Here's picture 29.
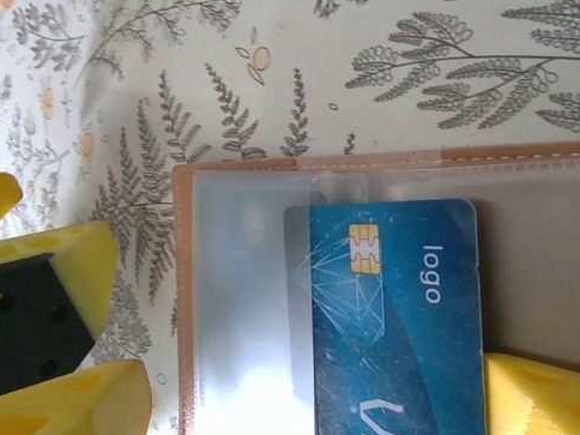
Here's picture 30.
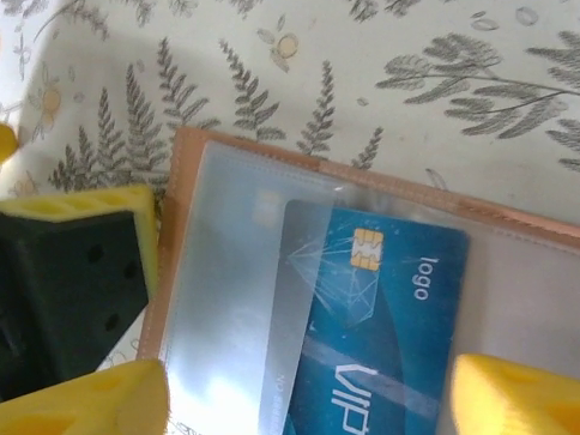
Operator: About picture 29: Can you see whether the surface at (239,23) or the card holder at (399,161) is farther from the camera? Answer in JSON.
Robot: {"estimate": "surface at (239,23)"}
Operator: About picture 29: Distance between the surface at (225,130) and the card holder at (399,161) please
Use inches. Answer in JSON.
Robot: {"estimate_in": 2.7}
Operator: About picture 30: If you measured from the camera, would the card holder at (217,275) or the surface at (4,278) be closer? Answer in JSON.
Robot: {"estimate": "surface at (4,278)"}
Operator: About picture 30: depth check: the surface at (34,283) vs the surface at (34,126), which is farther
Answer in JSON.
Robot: {"estimate": "surface at (34,126)"}
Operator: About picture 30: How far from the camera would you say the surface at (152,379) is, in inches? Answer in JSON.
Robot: {"estimate_in": 3.4}
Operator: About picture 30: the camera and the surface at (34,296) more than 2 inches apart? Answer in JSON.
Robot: {"estimate": true}
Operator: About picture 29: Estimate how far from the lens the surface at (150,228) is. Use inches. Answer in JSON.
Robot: {"estimate_in": 7.6}
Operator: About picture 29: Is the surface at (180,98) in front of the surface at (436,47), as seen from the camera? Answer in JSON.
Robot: {"estimate": false}
